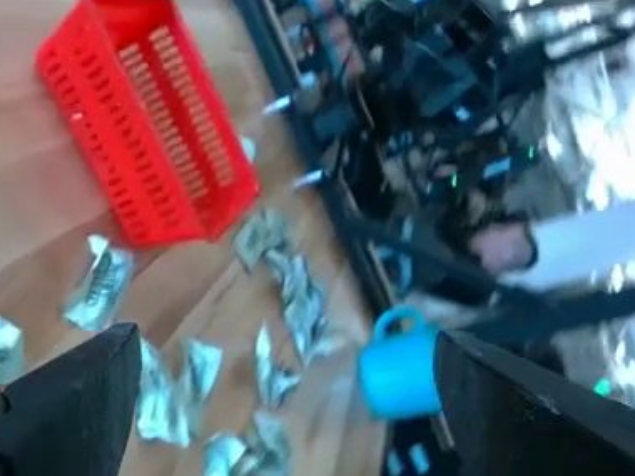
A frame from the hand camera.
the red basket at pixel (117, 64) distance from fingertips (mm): 231
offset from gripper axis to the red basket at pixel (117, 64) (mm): left by 79, up by 57
